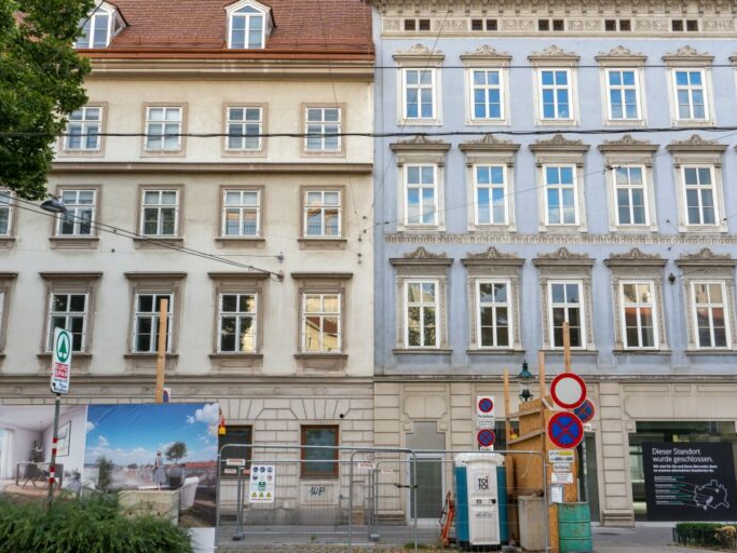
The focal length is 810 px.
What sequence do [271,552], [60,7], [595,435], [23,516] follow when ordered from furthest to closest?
[595,435] > [60,7] > [271,552] > [23,516]

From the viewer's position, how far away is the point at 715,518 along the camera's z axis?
23.8 meters

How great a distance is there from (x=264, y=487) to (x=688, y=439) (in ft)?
46.7

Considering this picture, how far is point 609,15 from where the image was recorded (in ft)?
88.8

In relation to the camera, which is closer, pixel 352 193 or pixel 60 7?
pixel 60 7

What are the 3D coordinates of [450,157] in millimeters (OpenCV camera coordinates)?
(2641, -3839, 26116)

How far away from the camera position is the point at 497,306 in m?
25.0

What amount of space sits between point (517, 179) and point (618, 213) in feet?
11.0

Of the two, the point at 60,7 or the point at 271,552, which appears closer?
the point at 271,552

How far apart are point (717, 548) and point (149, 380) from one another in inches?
632

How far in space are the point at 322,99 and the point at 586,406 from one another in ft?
50.6

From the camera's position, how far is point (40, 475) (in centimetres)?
1362

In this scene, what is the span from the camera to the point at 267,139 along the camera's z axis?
26.1m

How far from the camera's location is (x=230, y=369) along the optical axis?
2472 cm

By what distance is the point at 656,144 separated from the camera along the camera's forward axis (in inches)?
1021

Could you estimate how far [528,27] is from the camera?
27057 millimetres

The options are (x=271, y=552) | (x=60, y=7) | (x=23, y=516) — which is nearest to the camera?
(x=23, y=516)

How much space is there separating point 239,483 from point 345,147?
13.4 metres

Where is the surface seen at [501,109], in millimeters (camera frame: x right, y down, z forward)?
(4337, -5447, 26489)

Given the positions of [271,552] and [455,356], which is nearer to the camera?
[271,552]

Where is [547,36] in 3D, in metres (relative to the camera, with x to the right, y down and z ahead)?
(5.97, -8.00, 26.99)

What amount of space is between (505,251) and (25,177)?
551 inches

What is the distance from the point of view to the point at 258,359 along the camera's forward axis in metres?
24.8
